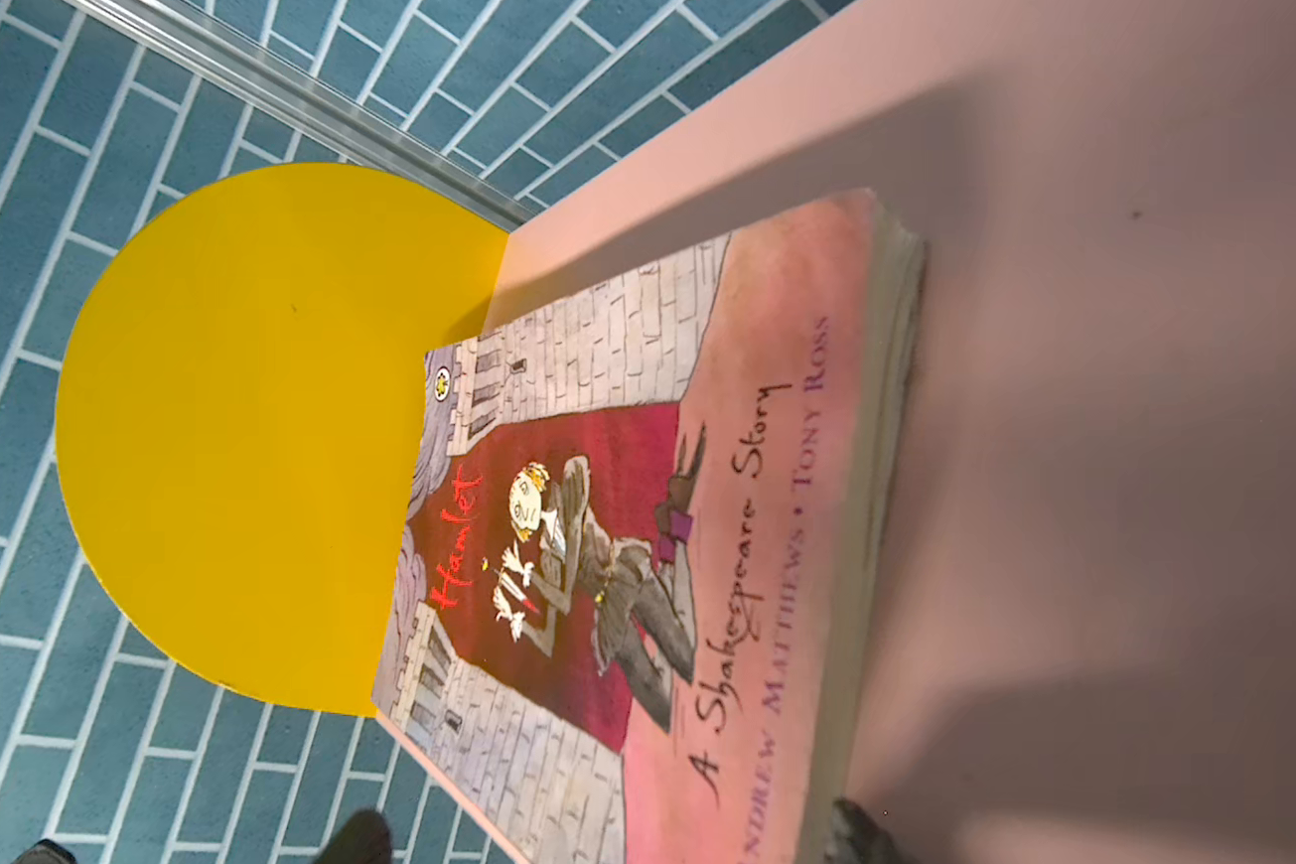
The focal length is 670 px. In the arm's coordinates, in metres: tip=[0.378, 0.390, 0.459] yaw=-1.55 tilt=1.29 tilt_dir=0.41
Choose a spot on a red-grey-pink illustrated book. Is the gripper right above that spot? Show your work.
Red-grey-pink illustrated book: at (605, 555)
Going straight down, the gripper lands at: (734, 857)
Error right in the picture ~ -0.026 m
Error up in the picture ~ 0.061 m
Picture right, in the arm's axes = (cos(yaw), sin(yaw)) = (cos(-1.55), sin(-1.55)) = (0.021, -1.000)
Picture up, in the arm's axes = (-sin(yaw), cos(yaw)) = (1.000, 0.021)
Move = error right * picture right + error up * picture up = -0.026 * (0.021, -1.000) + 0.061 * (1.000, 0.021) = (0.060, 0.027) m
Target = tip + move = (0.378, 0.390) + (0.060, 0.027) = (0.438, 0.417) m
Distance to move = sqrt(0.060**2 + 0.027**2) = 0.066 m
Lined up (within 0.02 m)? 0.066 >= 0.02, so no
